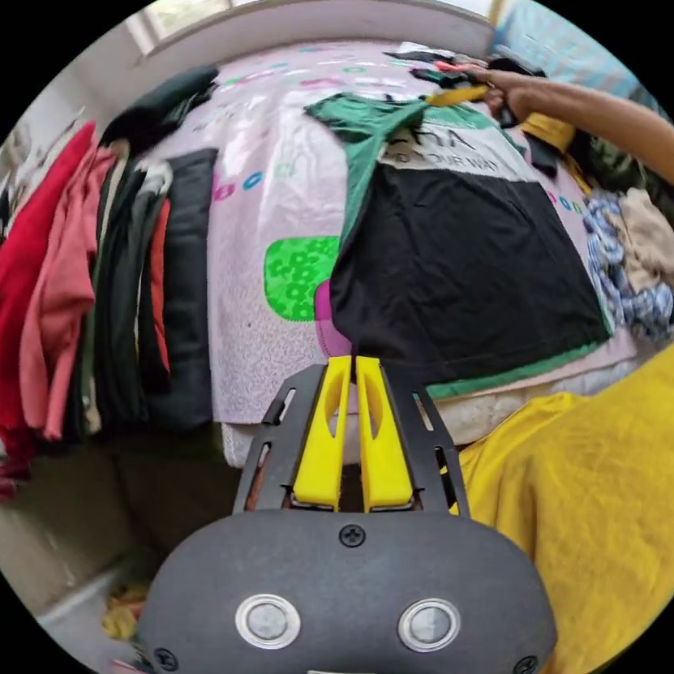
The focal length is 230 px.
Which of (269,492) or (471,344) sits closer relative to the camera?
(269,492)

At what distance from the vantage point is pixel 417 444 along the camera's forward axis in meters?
0.071

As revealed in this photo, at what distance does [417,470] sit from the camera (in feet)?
0.203

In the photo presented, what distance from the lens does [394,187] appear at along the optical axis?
334 millimetres

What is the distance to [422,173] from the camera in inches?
13.40

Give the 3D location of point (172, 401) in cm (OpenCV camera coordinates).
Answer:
(-22.1, 7.8, 24.7)

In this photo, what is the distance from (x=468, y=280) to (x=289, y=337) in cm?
26.2

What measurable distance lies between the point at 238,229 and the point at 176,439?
0.340 m

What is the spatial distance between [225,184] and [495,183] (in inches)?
21.32

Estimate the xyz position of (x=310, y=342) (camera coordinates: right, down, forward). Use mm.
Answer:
(-34, 7, 287)

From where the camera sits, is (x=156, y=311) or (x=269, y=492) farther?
(x=156, y=311)

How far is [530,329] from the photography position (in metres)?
0.265

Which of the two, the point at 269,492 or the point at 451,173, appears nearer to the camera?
the point at 269,492

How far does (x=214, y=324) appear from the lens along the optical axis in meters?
0.308

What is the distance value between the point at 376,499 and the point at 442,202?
42.4cm

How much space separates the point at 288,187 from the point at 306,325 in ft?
0.814

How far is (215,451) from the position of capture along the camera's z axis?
27.5cm

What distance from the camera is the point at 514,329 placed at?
26.8 cm

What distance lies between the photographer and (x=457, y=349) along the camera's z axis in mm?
269

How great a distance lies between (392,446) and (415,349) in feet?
0.710

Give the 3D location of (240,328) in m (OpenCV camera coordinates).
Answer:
(-0.125, -0.014, 0.280)
